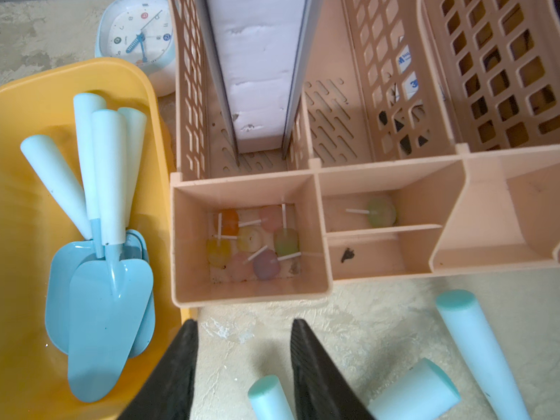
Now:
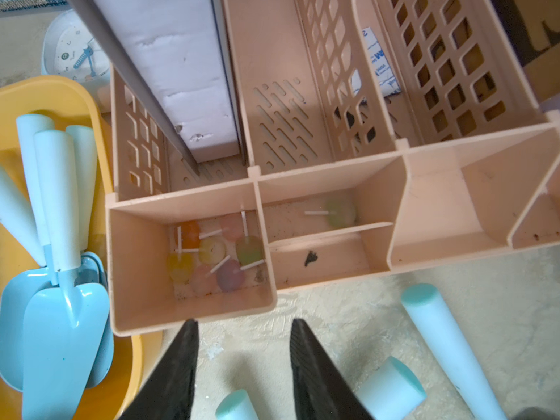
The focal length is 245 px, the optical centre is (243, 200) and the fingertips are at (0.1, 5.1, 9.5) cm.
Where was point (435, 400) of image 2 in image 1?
[461, 405]
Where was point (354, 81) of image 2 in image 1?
[409, 84]
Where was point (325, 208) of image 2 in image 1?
[366, 208]
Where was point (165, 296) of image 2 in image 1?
[203, 278]
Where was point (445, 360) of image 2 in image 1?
[477, 367]
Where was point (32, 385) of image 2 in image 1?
[77, 349]
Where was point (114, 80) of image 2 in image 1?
[179, 66]
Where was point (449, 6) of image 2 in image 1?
[510, 16]
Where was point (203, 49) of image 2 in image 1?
[283, 42]
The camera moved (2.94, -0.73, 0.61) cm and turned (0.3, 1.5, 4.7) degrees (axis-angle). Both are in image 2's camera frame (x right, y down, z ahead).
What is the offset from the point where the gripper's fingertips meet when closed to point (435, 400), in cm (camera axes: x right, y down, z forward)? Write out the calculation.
Same point in image 1: (461, 405)
Lens distortion: small
Without the rotation = (461, 405) rotated by (-0.3, -1.5, -4.7) degrees = (466, 384)
Shift in x = 466 − 435 = 31 px
Pixels from centre = 466 − 243 = 223 px
Depth = (focal length × move right − pixels from centre × move ahead) ÷ shift = (245 × 2.94 − 223 × 0.61) ÷ 31 = (720.3 − 136.03) ÷ 31 = 584.27 ÷ 31 = 18.8 cm
Right of the camera ≈ 14.8 cm
Down from the camera ≈ 14.4 cm
From the fingertips = (right, down, depth) − fingertips = (14.8, 14.4, 18.8) − (0.1, 5.1, 9.5) = (14.7, 9.3, 9.3) cm
Would closing now pinch that exact spot? no
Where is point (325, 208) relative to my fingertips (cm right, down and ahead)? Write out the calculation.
Same point in image 1: (366, 208)
Lens distortion: small
Without the rotation = (366, 208) rotated by (-0.3, -1.5, -4.7) degrees = (358, 199)
Shift in x = 358 − 325 = 33 px
Pixels from centre = 358 − 243 = 115 px
Depth = (focal length × move right − pixels from centre × move ahead) ÷ shift = (245 × 2.94 − 115 × 0.61) ÷ 33 = (720.3 − 70.15) ÷ 33 = 650.15 ÷ 33 = 19.7 cm
Right of the camera = (x − centre x) × depth ÷ focal length = (325 − 243) × 19.7 ÷ 245 = 6.6 cm
Down from the camera = (y − centre y) × depth ÷ focal length = (208 − 200) × 19.7 ÷ 245 = 0.6 cm
From the fingertips = (right, down, depth) − fingertips = (6.6, 0.6, 19.7) − (0.1, 5.1, 9.5) = (6.5, -4.5, 10.2) cm
Would closing now pinch that exact spot? no
